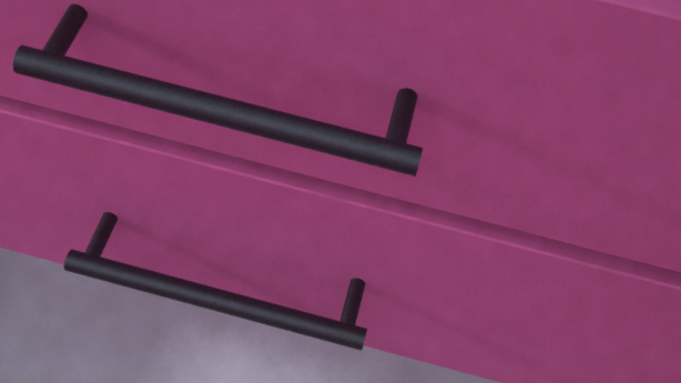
From where the picture was taken, the spot at pixel <51, 372> is about 0.641 m away.
The spot at pixel <404, 219> sits 0.412 m from the camera.
In this image, the depth of the spot at pixel <648, 356> is roughly 0.458 m.
The spot at pixel <197, 322> has a depth from the camera of 0.675 m.
The spot at pixel <224, 376> sits 0.654 m from the camera.
The depth at the spot at pixel <6, 320> is 0.659 m.
